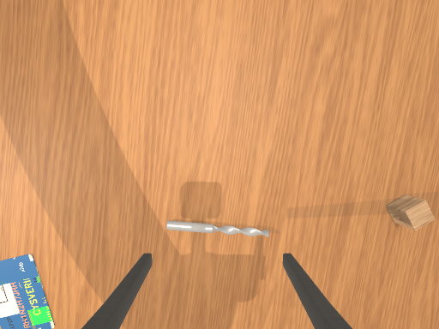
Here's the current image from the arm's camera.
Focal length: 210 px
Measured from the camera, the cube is 208 mm away.
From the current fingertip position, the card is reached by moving 207 mm to the left, 78 mm down and 64 mm forward.
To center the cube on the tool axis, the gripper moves 193 mm to the right and 14 mm up.
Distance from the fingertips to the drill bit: 68 mm.
